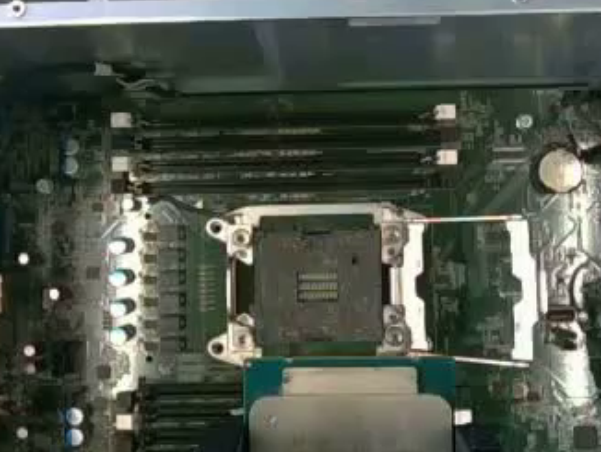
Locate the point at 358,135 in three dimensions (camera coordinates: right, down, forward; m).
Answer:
(0.027, -0.042, 0.341)

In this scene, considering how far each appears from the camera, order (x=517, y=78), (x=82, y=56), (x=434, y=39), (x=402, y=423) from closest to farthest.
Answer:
(x=402, y=423) → (x=434, y=39) → (x=82, y=56) → (x=517, y=78)

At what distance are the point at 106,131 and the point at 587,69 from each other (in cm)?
21.9

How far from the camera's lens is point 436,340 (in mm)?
341

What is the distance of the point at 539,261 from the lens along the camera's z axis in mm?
341

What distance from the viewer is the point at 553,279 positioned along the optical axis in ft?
1.12

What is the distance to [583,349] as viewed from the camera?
0.34 metres

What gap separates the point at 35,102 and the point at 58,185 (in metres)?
0.04

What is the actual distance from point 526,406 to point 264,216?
0.15m

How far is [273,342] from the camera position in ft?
1.11

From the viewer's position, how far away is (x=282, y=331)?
13.39 inches

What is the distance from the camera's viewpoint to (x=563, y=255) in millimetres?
341

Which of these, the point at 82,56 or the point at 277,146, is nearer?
the point at 82,56

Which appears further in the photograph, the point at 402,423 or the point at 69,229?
the point at 69,229

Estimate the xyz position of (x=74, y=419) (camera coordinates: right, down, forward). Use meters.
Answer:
(-0.102, 0.087, 0.337)

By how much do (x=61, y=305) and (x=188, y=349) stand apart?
0.208 ft

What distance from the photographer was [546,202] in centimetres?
34.1

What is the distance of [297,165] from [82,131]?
104 millimetres

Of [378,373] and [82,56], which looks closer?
[378,373]

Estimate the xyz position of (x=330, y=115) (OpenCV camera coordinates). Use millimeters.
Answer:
(14, -52, 342)

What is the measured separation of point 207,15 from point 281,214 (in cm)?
15.6

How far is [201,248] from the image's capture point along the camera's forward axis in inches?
13.55

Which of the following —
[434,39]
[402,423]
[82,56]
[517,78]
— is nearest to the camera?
[402,423]
